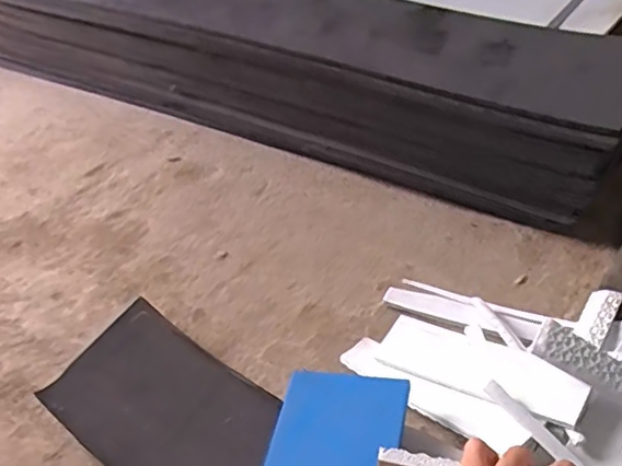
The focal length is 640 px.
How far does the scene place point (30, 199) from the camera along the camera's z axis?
1.24 meters

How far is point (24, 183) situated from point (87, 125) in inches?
8.76

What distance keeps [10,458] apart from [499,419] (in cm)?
64.6

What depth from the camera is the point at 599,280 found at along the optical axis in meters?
0.98

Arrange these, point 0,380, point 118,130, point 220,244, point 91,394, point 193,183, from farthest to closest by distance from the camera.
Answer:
point 118,130 > point 193,183 > point 220,244 > point 0,380 > point 91,394

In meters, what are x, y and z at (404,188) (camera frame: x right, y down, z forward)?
(0.179, -0.082, 1.227)

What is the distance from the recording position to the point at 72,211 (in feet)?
4.00

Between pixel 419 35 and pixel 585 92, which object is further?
pixel 419 35

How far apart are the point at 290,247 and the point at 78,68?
0.81 meters

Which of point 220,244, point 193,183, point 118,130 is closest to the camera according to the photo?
point 220,244

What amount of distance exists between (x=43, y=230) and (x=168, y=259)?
26.2 cm

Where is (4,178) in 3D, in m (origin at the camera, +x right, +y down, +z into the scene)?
(-0.611, -0.106, 1.289)

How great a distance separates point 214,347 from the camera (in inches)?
37.23

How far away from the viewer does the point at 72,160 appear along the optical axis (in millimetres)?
1305

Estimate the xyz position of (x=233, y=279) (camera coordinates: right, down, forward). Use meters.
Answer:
(-0.128, 0.079, 1.055)

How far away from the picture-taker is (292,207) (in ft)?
3.88

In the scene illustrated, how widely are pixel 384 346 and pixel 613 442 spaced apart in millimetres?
317

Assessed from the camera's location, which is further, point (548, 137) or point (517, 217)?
point (517, 217)

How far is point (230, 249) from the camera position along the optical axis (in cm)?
111.3

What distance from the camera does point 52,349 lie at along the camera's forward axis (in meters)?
0.96

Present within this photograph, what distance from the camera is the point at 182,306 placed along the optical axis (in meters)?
1.02

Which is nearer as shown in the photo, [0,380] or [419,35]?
[0,380]

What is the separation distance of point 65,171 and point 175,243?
0.33 meters
